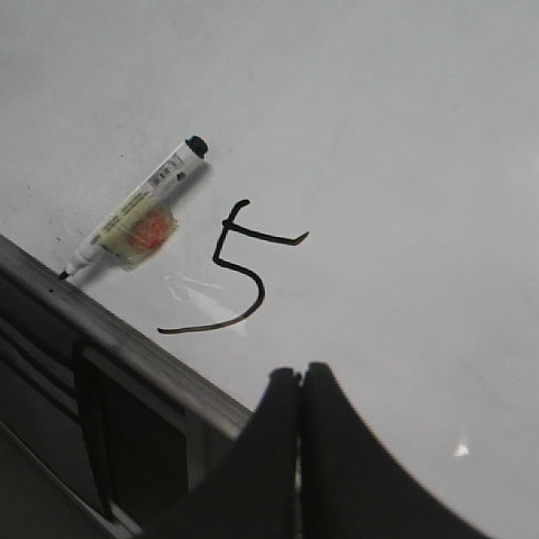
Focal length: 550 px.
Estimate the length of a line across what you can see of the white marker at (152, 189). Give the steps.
Actual size ≈ 14.2 cm
Opposite edges: (61, 278), (203, 141)
Size in pixels = √((203 − 61)² + (278 − 141)²) = 197 px
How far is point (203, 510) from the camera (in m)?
0.066
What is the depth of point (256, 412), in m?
0.092
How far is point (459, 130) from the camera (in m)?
0.309
